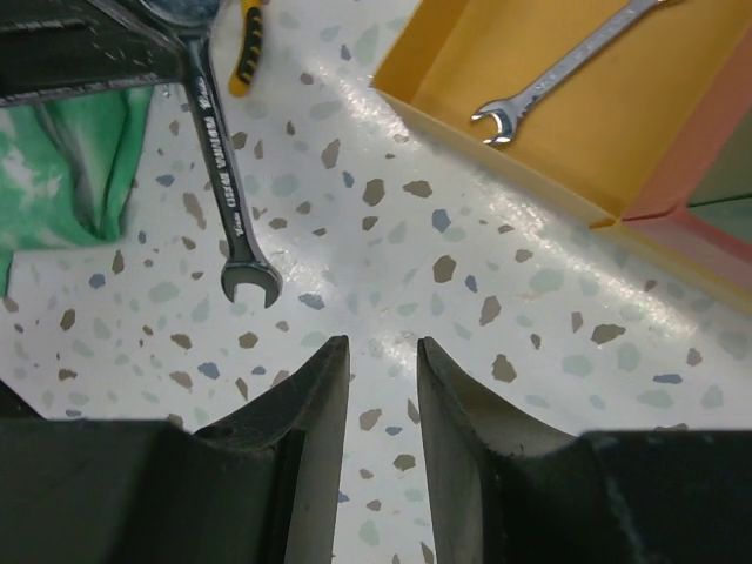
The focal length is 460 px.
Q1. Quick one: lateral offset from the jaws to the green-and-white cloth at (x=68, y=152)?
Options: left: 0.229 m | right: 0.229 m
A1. left: 0.229 m

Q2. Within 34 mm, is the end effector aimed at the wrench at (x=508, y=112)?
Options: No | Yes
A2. No

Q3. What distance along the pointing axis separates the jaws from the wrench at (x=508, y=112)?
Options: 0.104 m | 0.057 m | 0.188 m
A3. 0.188 m

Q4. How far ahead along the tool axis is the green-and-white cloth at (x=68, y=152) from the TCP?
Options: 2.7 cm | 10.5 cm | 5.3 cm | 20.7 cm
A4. 20.7 cm

